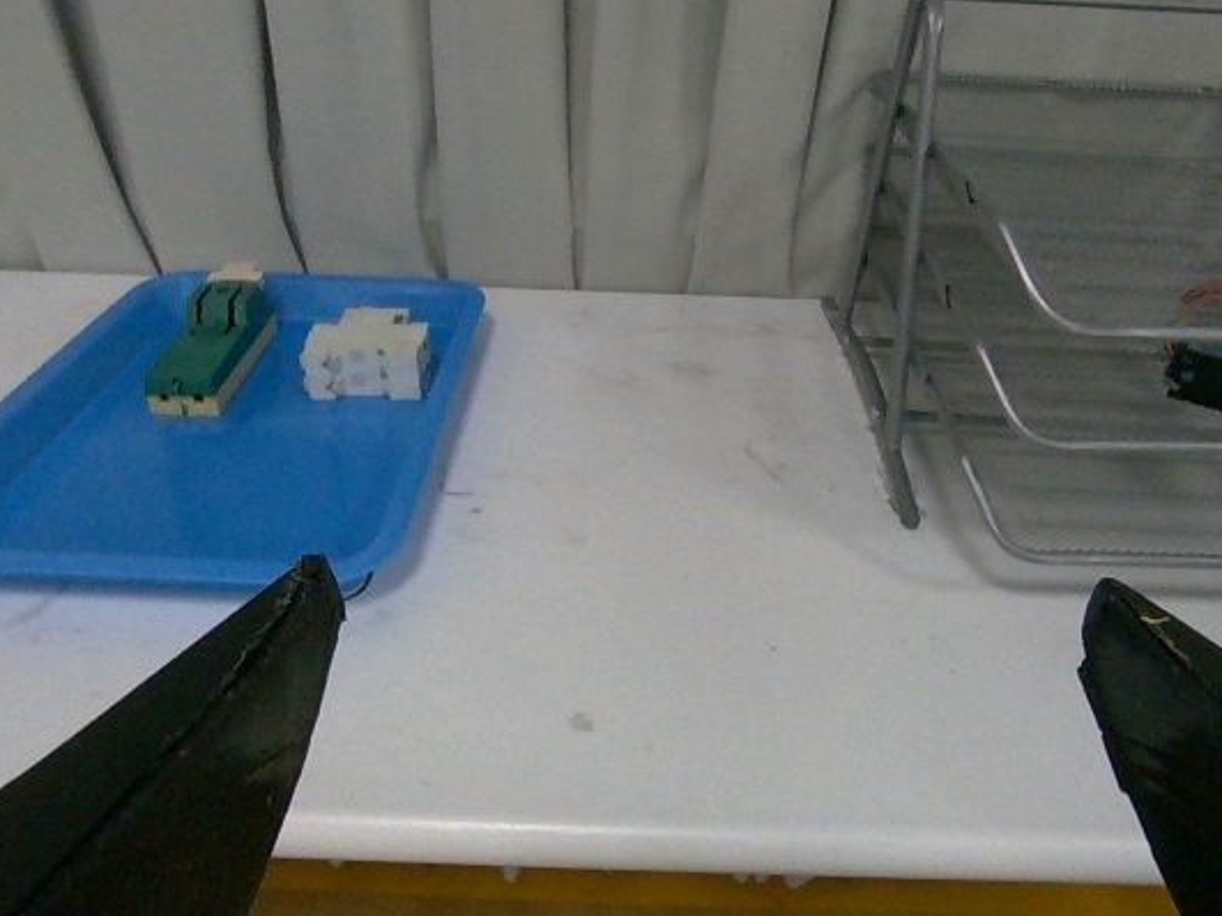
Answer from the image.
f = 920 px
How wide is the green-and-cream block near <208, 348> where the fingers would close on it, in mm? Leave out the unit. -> 52
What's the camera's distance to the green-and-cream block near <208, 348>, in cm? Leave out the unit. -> 59.8
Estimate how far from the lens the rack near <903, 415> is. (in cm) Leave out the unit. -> 55.4
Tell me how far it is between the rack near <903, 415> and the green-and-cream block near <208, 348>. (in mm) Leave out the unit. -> 444
